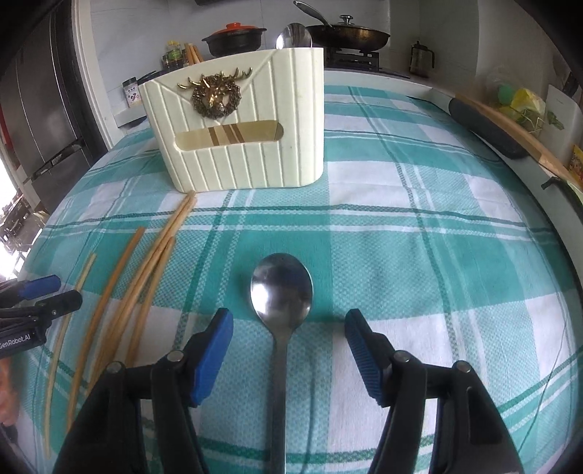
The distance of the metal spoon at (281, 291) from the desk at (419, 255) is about 10.5cm.
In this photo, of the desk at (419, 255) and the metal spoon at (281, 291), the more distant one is the desk.
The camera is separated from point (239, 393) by 10.0cm.
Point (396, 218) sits 16.9cm from the camera.
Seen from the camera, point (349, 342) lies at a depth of 10.7cm.
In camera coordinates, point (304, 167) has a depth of 18.4cm.
